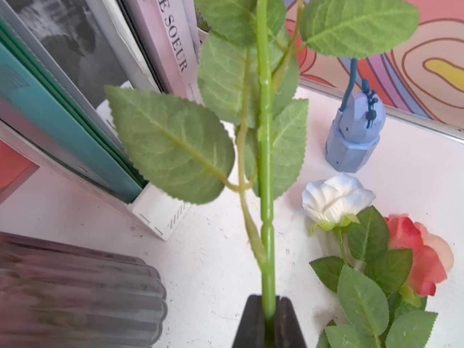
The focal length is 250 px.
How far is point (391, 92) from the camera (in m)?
0.448
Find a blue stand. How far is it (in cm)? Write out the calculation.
Location: (352, 137)
Opposite edges: (337, 112), (383, 126)
Apparent size = sqrt((383 - 337)^2 + (126 - 112)^2) = 48 px
Real size ≈ 5.8 cm
Distance from the camera = focal length * real size / apparent size = 250 * 5.8 / 48 = 30.2 cm
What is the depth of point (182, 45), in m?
0.230
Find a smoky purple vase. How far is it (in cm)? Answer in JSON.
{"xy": [28, 317], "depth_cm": 12.4}
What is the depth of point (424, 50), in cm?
37.3
